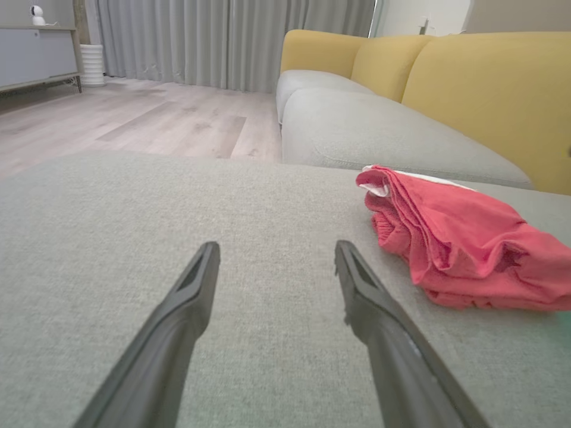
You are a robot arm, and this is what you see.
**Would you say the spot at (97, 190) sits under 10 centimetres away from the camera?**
no

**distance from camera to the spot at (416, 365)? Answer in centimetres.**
6.1 centimetres

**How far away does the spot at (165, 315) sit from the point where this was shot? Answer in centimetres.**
7.0 centimetres

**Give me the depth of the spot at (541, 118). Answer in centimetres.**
74.2 centimetres

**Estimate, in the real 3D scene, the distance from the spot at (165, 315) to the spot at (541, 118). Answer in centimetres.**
99.3 centimetres

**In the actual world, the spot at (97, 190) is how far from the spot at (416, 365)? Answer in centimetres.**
34.6 centimetres

